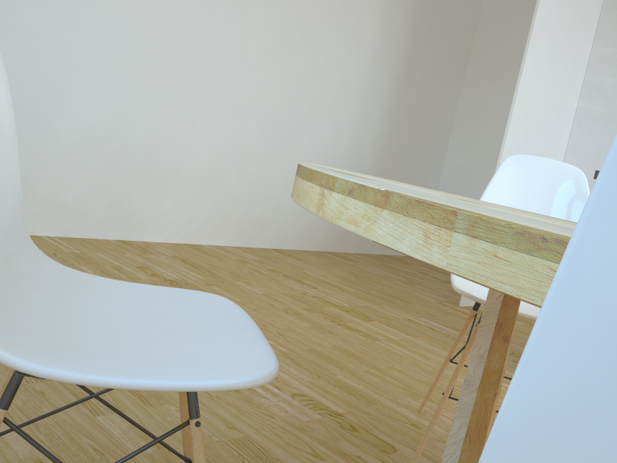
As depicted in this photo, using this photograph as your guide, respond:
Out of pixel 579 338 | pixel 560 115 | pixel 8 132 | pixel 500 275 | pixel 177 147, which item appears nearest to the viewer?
pixel 579 338

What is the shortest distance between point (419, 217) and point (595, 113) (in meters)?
4.33

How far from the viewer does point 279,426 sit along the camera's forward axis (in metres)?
1.78

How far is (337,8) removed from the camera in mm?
4505

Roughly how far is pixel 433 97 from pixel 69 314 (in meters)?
5.11

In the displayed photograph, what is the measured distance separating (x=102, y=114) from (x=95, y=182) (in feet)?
1.24

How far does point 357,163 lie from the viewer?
510cm

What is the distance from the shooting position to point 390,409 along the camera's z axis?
209 centimetres

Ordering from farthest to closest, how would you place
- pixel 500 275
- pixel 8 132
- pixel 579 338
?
pixel 8 132, pixel 500 275, pixel 579 338

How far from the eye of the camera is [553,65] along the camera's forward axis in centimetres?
417

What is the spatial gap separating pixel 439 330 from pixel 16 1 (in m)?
2.64

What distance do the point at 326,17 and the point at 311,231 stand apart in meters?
1.59

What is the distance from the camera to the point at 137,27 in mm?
3460

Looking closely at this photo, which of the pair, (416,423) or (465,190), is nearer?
(416,423)

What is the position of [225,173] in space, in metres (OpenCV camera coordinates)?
(-0.55, -0.38, 4.16)

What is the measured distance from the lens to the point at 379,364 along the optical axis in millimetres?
2518

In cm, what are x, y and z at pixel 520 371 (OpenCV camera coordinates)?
(7, 5, 21)

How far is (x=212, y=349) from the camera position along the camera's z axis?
2.91 ft

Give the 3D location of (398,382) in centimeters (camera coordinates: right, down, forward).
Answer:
(33, 55, 236)

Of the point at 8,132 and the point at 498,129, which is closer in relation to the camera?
the point at 8,132

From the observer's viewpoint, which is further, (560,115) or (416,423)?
(560,115)

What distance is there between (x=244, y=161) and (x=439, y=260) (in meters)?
3.64

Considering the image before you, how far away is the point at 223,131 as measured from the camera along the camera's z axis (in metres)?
4.06
